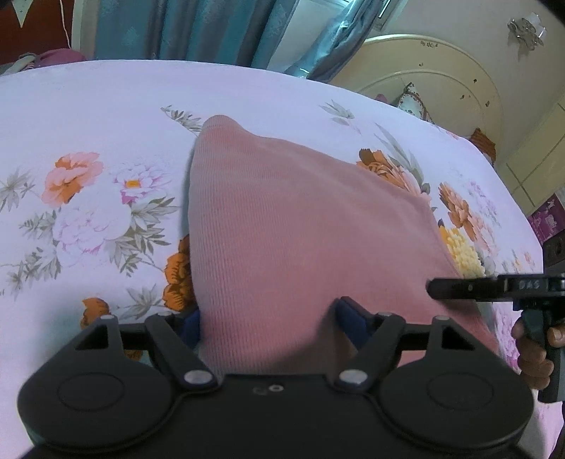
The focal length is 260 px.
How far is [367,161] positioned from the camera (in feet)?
1.00

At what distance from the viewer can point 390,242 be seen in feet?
0.67

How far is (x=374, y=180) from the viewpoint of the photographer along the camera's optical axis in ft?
0.82

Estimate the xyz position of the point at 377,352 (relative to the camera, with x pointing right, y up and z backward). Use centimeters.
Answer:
(3.1, -3.5, -7.1)

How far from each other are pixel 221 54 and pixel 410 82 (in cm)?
102.0

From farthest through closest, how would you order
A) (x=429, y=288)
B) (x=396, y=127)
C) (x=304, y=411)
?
(x=396, y=127) > (x=429, y=288) > (x=304, y=411)

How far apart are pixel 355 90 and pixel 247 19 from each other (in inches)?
26.60

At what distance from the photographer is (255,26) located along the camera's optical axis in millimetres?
822

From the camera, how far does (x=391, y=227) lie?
0.22 metres

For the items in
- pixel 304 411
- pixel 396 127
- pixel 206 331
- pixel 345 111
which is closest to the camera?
pixel 304 411

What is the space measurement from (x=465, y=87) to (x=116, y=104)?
1.83 m

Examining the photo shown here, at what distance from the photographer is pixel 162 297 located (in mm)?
139

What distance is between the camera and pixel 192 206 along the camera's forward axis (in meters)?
0.17

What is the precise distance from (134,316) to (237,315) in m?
0.06

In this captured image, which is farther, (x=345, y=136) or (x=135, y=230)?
(x=345, y=136)

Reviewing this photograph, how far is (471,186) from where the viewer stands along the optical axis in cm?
42.4

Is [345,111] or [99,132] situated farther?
[345,111]

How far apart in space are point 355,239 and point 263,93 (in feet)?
0.80

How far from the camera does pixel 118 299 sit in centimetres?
12.7

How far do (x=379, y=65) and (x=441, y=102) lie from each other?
52.8 centimetres

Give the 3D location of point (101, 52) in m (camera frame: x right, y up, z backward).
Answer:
(-0.783, 0.829, -0.724)

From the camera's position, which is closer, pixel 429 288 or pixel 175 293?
pixel 175 293

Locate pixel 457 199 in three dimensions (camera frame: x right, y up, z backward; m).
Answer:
(0.301, 0.067, -0.359)
